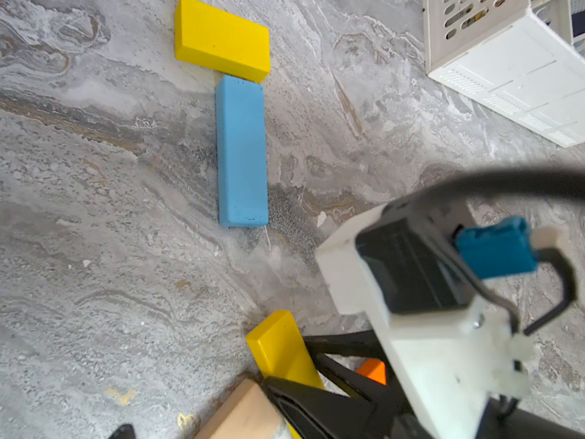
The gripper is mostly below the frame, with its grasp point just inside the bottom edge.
(1) How far off is the short yellow block at pixel (221, 38) from whoever took this picture? Answer in cm. Tell me briefly.
Solution: Roughly 20.6 cm from the viewpoint.
(2) Operator question: is the light blue block at pixel (242, 159) to the gripper's left in this view? (Y/N)
Solution: Y.
(3) I need to line up with the short yellow block at pixel (221, 38). How far sideways? Answer in cm. Tell me briefly.
Solution: Best guess: 2.8 cm to the left.
(4) fingertips to the light blue block at pixel (242, 159), forward component along the tool axis only? Answer in cm. Tell me briefly.
Solution: 14.2 cm or so.
